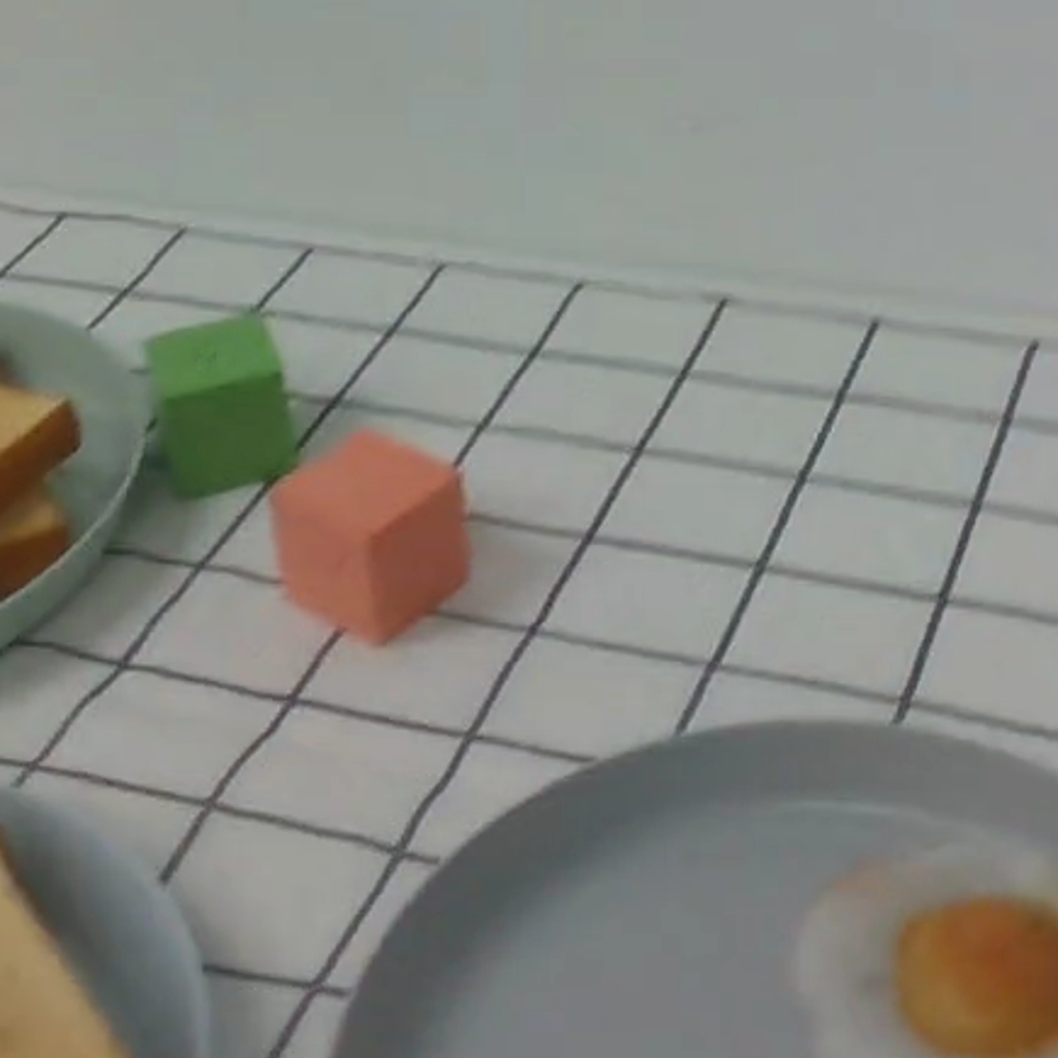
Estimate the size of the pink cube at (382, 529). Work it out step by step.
Physical size ≈ 5.6 cm
Endpoints: (287, 592), (458, 480)
Apparent size = sqrt((458 - 287)^2 + (592 - 480)^2) = 204 px
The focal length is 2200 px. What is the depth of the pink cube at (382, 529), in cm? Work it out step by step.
Distance = focal length * physical size / apparent size = 2200 * 5.6 / 204 = 60.4 cm
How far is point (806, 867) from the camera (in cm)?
48.2
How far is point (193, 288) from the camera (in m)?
0.73
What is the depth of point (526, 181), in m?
0.71
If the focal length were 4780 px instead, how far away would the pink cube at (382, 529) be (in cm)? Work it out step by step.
Distance = focal length * physical size / apparent size = 4780 * 5.6 / 204 = 131.2 cm
